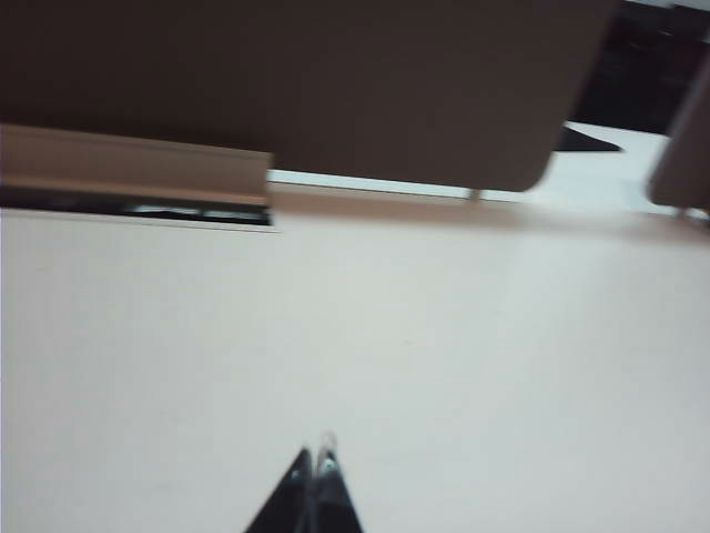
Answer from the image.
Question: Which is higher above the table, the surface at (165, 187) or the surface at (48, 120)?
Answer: surface at (48, 120)

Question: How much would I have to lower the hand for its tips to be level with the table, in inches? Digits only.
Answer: 6.8

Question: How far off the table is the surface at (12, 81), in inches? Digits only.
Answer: 4.0

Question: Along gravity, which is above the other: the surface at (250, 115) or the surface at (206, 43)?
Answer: surface at (206, 43)

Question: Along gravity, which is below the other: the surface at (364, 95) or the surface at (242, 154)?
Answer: surface at (242, 154)

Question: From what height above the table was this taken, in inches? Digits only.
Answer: 10.0

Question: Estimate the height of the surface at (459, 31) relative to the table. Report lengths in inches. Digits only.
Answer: 8.8

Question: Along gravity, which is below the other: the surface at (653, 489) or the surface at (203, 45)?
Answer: surface at (653, 489)

